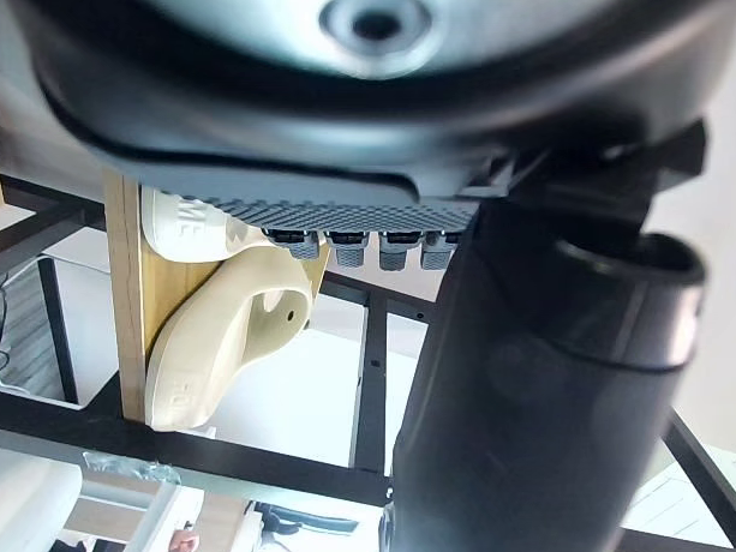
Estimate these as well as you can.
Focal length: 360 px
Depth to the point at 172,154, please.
5.1 cm

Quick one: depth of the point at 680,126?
4.4 cm

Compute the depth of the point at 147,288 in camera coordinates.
19.0 cm

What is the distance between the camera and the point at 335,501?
22.9 cm

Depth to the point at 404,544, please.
5.7 cm

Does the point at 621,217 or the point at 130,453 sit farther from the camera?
the point at 130,453

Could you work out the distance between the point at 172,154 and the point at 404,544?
6.9 cm

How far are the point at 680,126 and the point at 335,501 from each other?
25.7 cm

